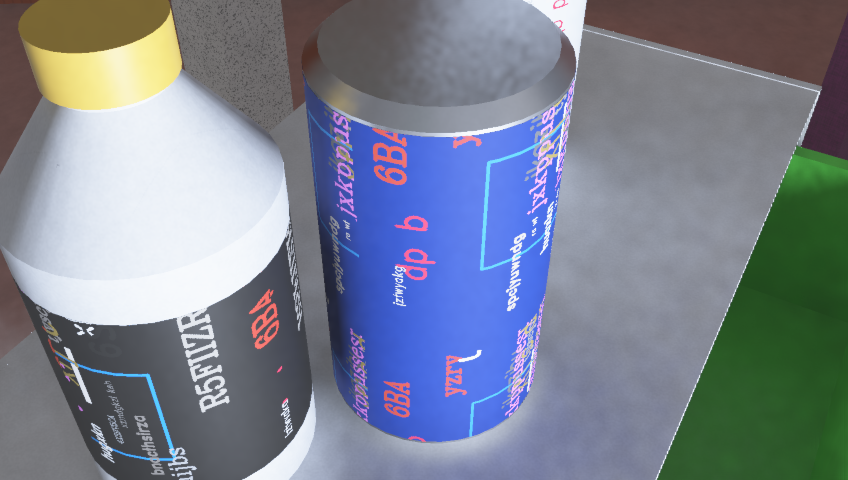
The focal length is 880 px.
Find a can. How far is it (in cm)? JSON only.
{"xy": [436, 203], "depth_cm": 20.2}
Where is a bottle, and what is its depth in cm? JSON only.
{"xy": [156, 253], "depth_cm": 18.6}
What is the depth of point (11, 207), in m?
0.191
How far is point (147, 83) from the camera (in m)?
0.180
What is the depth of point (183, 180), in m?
0.188
